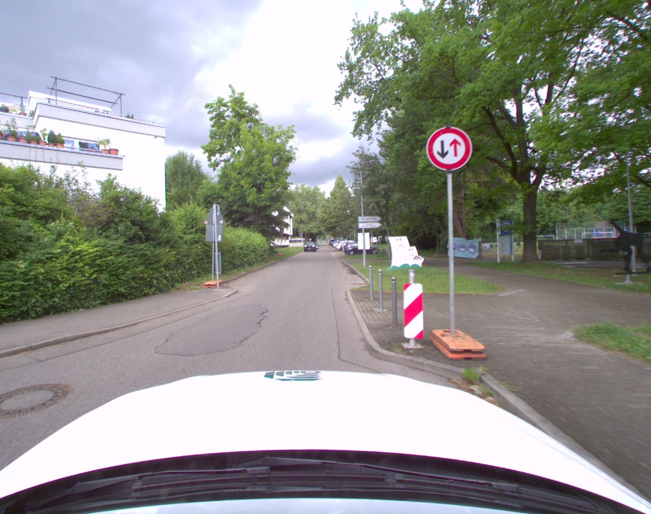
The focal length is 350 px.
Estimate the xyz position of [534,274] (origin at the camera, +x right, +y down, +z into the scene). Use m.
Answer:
(9.79, 0.74, 17.84)

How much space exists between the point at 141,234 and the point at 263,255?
14959mm

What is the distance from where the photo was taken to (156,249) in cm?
1019

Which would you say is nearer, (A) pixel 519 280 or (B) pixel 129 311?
(B) pixel 129 311

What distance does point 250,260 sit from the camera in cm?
2016

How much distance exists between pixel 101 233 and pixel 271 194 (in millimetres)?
18700

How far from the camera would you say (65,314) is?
731 centimetres

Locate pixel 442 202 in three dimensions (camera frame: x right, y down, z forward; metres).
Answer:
(9.89, -4.77, 31.05)

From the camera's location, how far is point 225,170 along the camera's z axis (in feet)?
92.6

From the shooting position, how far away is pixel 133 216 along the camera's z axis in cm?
925

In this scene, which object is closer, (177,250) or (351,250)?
(177,250)

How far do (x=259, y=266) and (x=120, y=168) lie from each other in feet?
33.2

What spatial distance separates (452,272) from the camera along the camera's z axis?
1795 cm

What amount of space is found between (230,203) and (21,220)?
68.7 ft

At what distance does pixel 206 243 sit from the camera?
13.6 m

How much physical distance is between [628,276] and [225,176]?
25.6 metres

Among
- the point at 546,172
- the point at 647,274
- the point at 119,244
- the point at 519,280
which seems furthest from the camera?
the point at 546,172

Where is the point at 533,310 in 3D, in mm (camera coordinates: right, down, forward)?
(4653, 1169, 8538)

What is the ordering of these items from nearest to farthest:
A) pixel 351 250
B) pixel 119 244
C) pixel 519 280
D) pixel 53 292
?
1. pixel 53 292
2. pixel 119 244
3. pixel 519 280
4. pixel 351 250

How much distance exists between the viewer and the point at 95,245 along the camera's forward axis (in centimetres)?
803

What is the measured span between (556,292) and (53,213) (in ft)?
48.2

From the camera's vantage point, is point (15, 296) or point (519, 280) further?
point (519, 280)

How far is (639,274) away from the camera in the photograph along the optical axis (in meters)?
16.4
